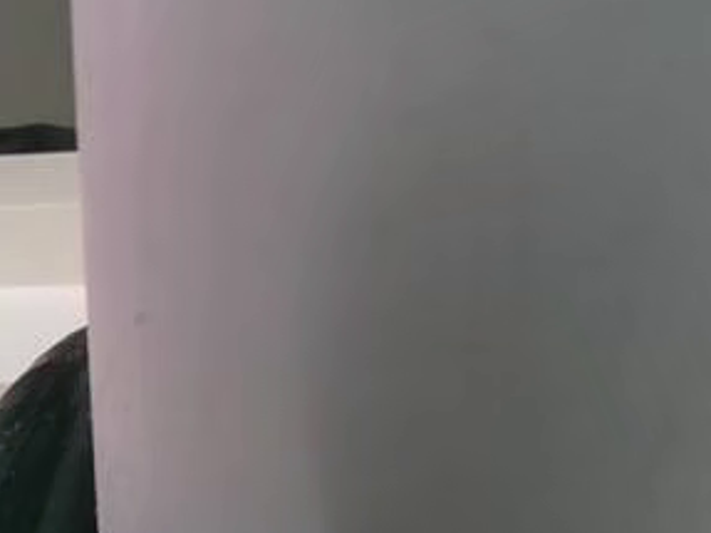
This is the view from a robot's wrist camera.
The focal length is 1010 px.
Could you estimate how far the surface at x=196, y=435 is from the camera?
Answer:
The camera depth at the surface at x=196, y=435 is 5.3 cm.
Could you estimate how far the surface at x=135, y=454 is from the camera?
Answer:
The camera depth at the surface at x=135, y=454 is 5.6 cm.
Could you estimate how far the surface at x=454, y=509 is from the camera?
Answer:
The camera depth at the surface at x=454, y=509 is 5.4 cm.
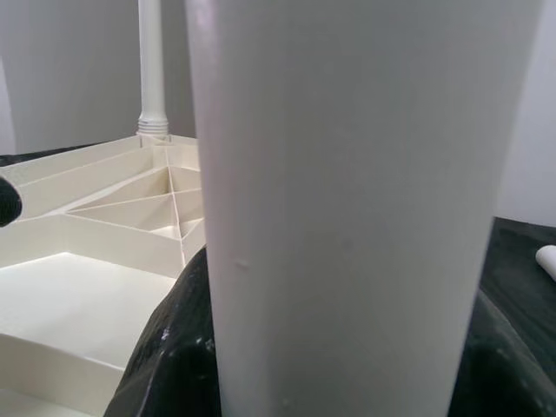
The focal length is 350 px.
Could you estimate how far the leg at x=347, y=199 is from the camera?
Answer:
The camera depth at the leg at x=347, y=199 is 5.0 cm.
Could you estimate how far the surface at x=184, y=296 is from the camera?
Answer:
The camera depth at the surface at x=184, y=296 is 6.5 cm.
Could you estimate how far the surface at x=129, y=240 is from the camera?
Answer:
The camera depth at the surface at x=129, y=240 is 27.6 cm.
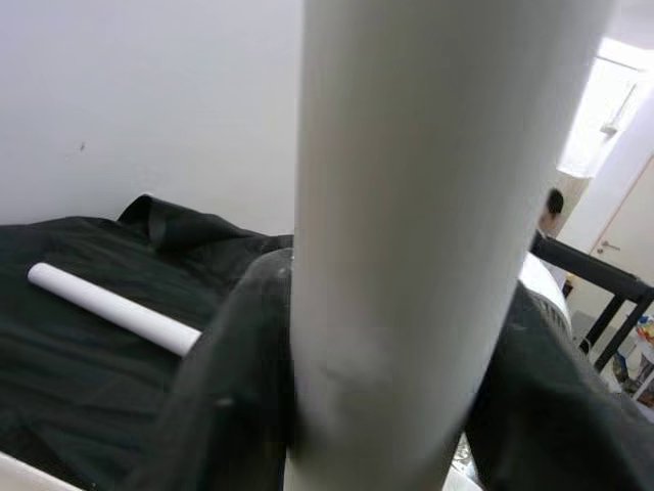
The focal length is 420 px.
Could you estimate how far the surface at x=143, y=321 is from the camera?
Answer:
The camera depth at the surface at x=143, y=321 is 46.2 cm.
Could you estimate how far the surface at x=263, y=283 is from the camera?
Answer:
The camera depth at the surface at x=263, y=283 is 6.8 cm.
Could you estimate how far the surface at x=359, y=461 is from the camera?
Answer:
The camera depth at the surface at x=359, y=461 is 6.2 cm.
